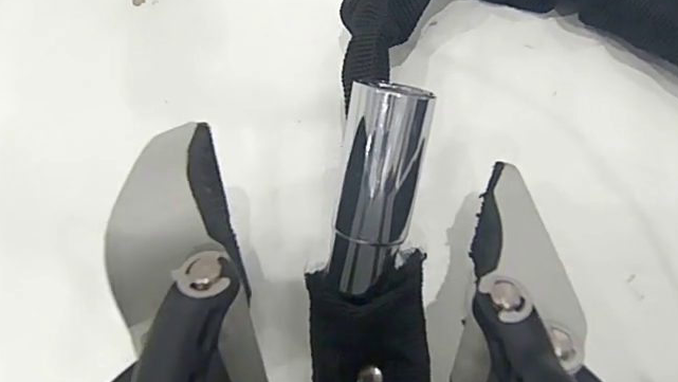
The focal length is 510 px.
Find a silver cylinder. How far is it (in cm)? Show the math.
Position in the image: (389, 119)
Opposite edges: (360, 295), (394, 84)
Size in pixels = √((394 − 360)² + (295 − 84)²) = 214 px
Real size ≈ 4.7 cm
Distance = focal length × real size ÷ size in pixels = 510 × 4.7 ÷ 214 = 11.2 cm
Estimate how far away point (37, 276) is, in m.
0.14
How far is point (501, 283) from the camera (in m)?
0.09
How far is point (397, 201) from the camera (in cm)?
11.0
